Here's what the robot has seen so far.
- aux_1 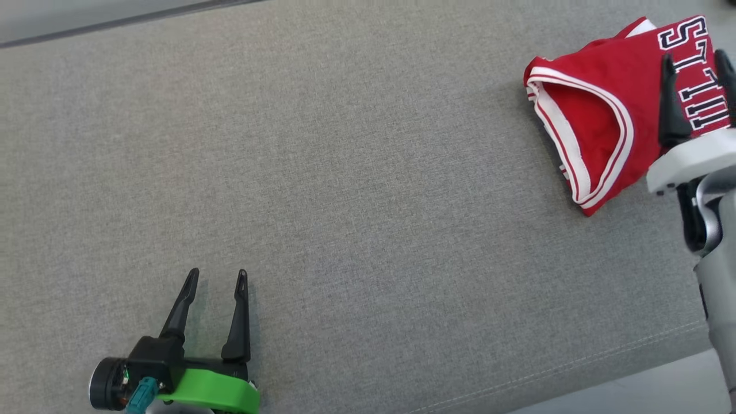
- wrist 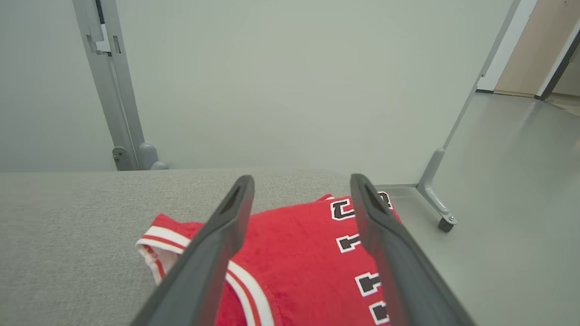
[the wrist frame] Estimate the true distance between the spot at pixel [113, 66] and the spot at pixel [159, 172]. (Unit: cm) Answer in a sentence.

The distance separating the spot at pixel [113, 66] and the spot at pixel [159, 172] is roughly 30.3 cm.

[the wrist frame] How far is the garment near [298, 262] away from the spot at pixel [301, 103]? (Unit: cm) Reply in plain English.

Straight-line distance, the garment near [298, 262] to the spot at pixel [301, 103]: 51.1 cm.

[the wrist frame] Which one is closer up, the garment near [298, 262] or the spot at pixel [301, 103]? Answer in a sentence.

Comparing the garment near [298, 262] with the spot at pixel [301, 103], the nearer to the camera is the garment near [298, 262].

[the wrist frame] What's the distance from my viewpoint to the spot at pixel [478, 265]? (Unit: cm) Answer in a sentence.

The spot at pixel [478, 265] lies at roughly 78.5 cm from the camera.

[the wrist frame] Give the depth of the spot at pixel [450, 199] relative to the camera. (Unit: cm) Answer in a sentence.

Relative to the camera, the spot at pixel [450, 199] sits at a depth of 107.7 cm.

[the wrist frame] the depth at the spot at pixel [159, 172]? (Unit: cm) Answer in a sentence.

The distance between the lens and the spot at pixel [159, 172] is 36.4 cm.

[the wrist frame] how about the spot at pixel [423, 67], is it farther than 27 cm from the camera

Yep.

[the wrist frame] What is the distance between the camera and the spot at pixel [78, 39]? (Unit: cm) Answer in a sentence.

Along the camera's viewing axis, the spot at pixel [78, 39] is 45.3 cm out.

